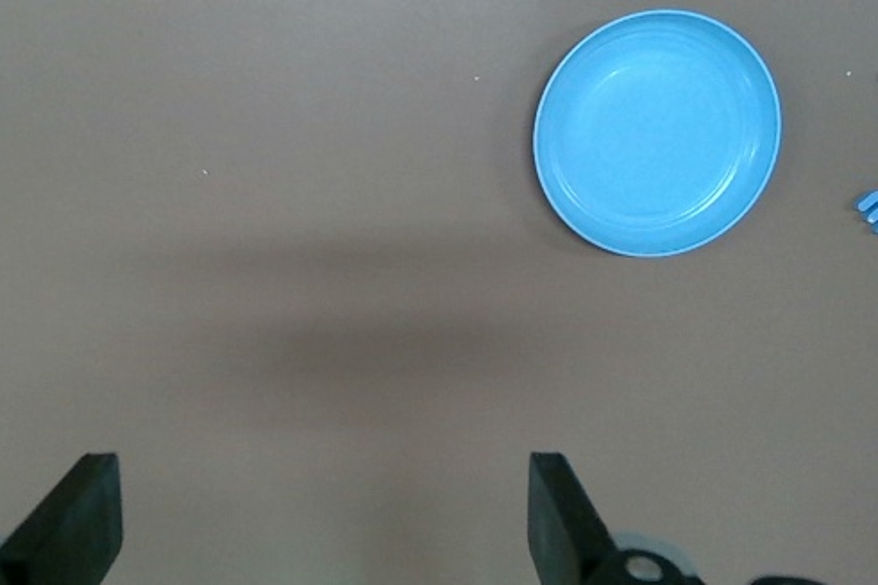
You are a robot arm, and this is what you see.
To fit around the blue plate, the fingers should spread 0.194 metres.
